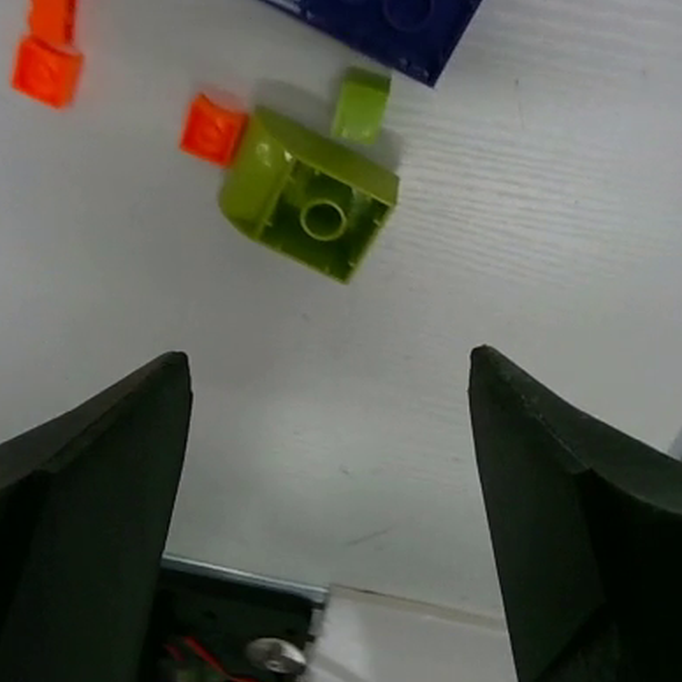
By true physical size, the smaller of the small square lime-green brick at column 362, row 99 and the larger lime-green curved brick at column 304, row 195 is the small square lime-green brick.
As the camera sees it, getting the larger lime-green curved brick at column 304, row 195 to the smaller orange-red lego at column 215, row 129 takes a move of 3cm to the left, 2cm up and 1cm forward.
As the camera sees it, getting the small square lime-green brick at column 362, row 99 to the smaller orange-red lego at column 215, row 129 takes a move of 4cm to the left, 0cm down and 2cm forward.
